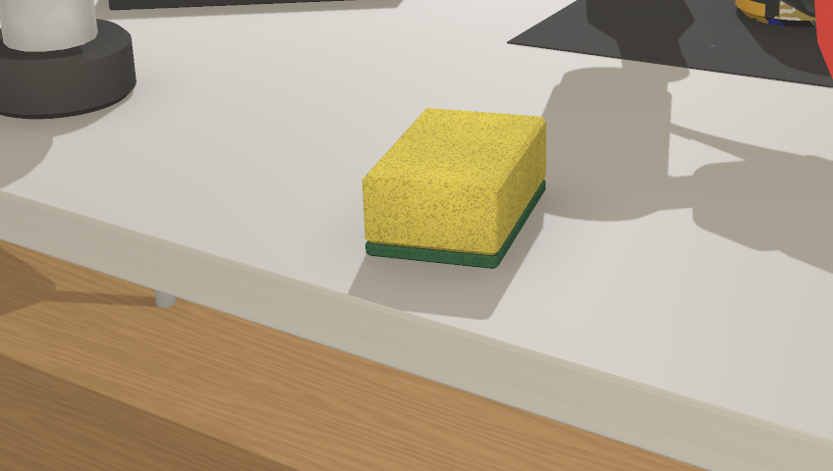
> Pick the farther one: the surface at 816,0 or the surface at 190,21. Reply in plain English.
Of the two, the surface at 816,0 and the surface at 190,21, the farther is the surface at 190,21.
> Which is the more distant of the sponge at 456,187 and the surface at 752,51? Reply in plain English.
Of the sponge at 456,187 and the surface at 752,51, the camera is farther from the surface at 752,51.
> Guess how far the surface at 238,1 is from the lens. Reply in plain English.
The distance from the camera to the surface at 238,1 is 107.2 cm.
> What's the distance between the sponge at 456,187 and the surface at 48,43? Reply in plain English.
The direct distance between the sponge at 456,187 and the surface at 48,43 works out to 31.8 cm.
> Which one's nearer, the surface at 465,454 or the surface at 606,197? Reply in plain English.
Depth-wise, of the surface at 465,454 and the surface at 606,197, the nearer is the surface at 606,197.
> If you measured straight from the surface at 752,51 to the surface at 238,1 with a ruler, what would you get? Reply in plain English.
distance from the surface at 752,51 to the surface at 238,1 is roughly 35.9 cm
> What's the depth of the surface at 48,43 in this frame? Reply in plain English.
The scene depth at the surface at 48,43 is 86.9 cm.
